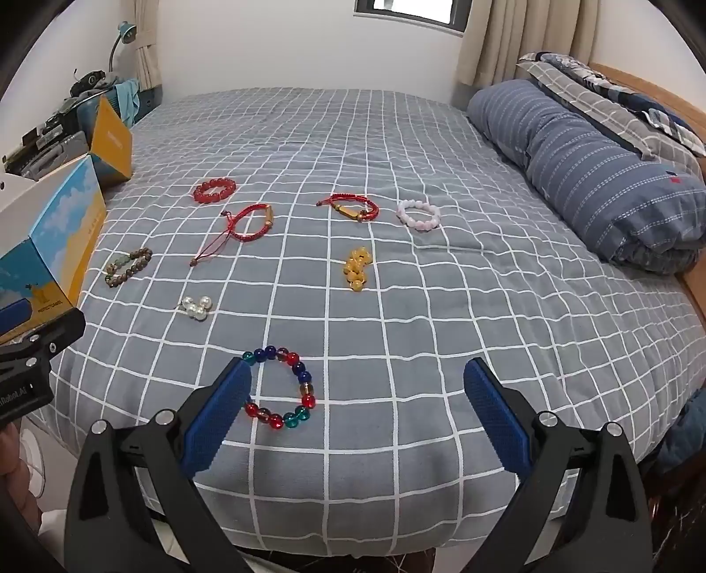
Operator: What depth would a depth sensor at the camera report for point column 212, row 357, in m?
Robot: 0.187 metres
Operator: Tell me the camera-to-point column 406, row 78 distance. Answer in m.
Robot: 0.915 metres
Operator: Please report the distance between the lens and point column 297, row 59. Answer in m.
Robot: 0.840 metres
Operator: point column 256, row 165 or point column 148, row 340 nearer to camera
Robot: point column 148, row 340
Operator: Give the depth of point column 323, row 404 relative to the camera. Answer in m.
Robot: 0.178 metres
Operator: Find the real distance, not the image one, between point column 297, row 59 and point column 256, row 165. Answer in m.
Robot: 0.851 metres
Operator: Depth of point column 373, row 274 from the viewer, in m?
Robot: 0.273 metres
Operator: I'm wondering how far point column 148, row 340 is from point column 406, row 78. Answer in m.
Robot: 1.265 metres
